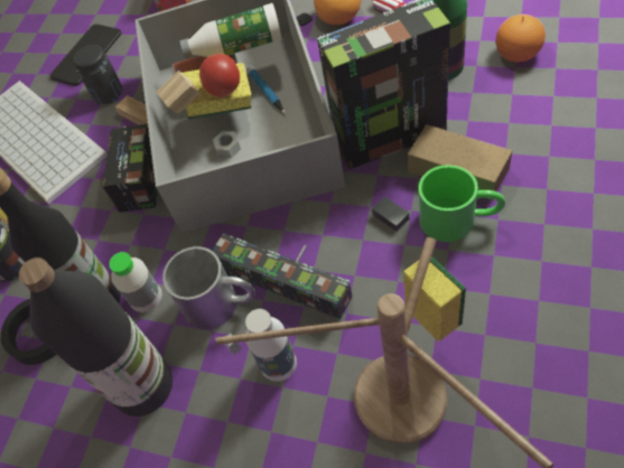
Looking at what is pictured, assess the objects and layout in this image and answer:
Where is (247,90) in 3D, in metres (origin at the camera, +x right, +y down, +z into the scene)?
(-0.104, -0.229, 1.067)

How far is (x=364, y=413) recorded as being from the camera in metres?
0.823

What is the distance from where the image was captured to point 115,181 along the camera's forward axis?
3.304 ft

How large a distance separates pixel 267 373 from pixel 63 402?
0.292 meters

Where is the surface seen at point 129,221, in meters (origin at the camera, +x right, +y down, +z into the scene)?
(-0.291, -0.021, 1.054)

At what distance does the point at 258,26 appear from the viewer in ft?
3.513

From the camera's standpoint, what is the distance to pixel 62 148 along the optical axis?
1.146 metres

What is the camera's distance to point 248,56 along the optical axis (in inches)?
47.93

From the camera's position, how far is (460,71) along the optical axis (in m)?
1.118

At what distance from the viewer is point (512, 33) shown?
106.8cm

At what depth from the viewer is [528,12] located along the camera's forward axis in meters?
1.173

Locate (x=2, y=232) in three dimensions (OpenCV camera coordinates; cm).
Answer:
(-46.2, -0.3, 96.9)

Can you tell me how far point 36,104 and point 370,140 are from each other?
64.1cm

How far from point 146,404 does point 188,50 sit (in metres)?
0.569

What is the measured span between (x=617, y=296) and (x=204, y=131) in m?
0.662

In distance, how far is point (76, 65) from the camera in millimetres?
1134
